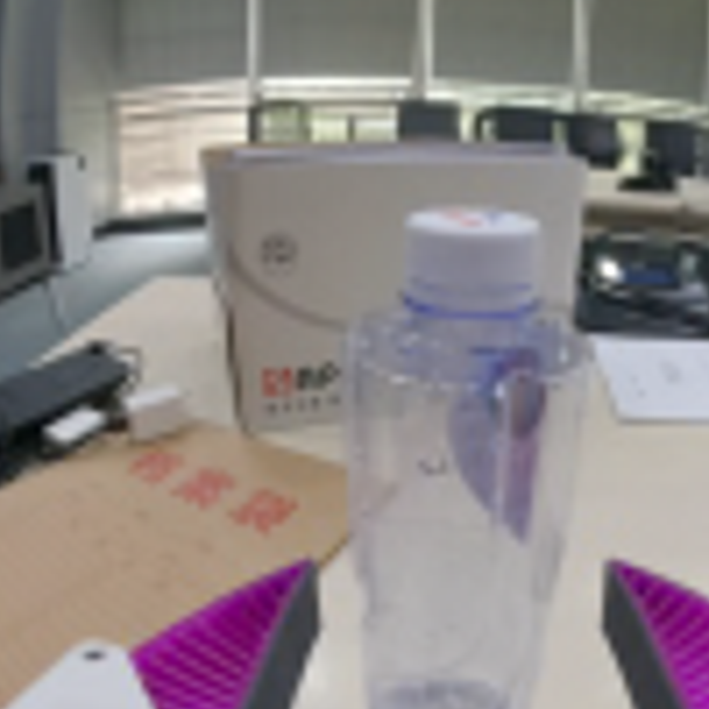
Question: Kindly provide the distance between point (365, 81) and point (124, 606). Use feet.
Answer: 16.6 feet

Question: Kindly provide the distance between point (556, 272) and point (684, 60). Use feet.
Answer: 18.4 feet

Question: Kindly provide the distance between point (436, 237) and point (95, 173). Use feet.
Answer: 16.7 feet

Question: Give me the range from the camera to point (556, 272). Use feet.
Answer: 1.8 feet

